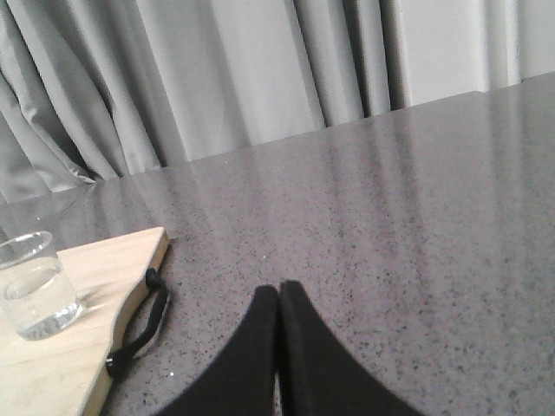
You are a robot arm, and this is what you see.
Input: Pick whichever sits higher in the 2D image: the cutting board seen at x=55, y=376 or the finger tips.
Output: the finger tips
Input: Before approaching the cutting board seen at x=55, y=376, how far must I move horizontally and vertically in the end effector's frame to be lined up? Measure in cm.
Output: left by 13.2 cm and down by 11.5 cm
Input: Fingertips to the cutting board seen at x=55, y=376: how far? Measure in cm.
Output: approx. 20.3 cm
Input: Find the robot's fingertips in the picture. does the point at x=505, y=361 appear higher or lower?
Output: lower
